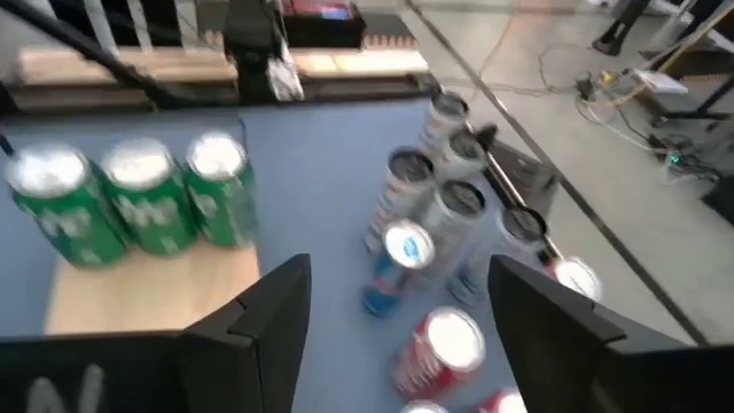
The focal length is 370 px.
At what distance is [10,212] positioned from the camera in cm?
45.4

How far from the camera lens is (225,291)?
0.401 metres

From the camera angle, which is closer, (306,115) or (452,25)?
(306,115)

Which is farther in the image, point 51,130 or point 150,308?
point 51,130

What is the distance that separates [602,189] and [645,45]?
239.0cm

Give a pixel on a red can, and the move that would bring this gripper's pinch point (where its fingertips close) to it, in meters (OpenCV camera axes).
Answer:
[442,343], offset (0.052, 0.103, 0.224)

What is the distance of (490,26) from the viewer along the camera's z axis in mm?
3266

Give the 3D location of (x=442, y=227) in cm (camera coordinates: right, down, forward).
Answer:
(7.7, 2.1, 41.0)

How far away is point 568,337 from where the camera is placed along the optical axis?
0.070 m

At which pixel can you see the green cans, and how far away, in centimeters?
(139, 201), 32.5 centimeters

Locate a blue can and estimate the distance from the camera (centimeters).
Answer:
(399, 264), 36.9 centimeters

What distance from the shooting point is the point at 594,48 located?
11.155 ft

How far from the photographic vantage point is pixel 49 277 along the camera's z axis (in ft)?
1.365

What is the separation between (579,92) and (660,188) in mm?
967

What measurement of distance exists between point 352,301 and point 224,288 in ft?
0.516

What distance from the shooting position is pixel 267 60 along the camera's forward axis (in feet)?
2.084

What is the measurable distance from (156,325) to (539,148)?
2.276m

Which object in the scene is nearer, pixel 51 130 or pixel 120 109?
pixel 51 130

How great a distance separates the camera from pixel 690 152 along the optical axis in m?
2.403

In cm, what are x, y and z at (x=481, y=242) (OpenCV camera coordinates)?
(12.6, 4.0, 43.2)
